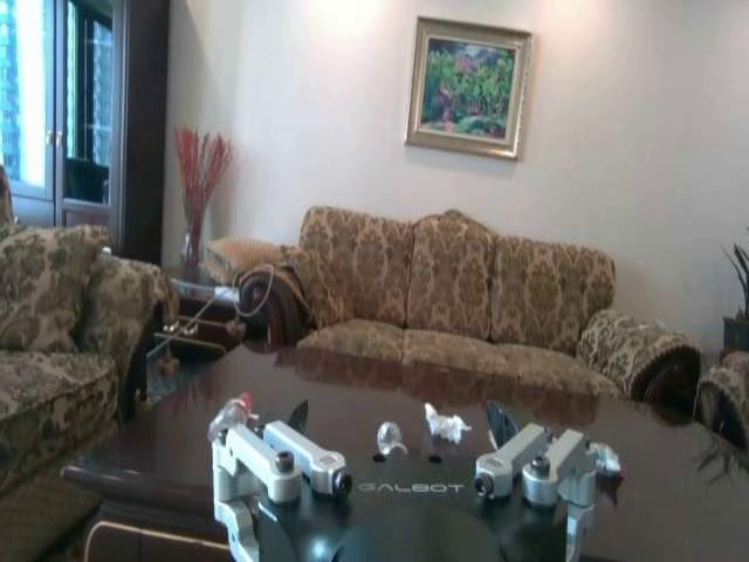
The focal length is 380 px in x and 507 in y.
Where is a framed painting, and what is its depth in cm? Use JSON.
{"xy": [472, 67], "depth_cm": 266.4}
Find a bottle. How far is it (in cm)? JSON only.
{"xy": [235, 412], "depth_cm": 80.3}
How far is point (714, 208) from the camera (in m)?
2.62
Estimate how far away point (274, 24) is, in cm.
276.5
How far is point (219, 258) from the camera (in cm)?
237.3
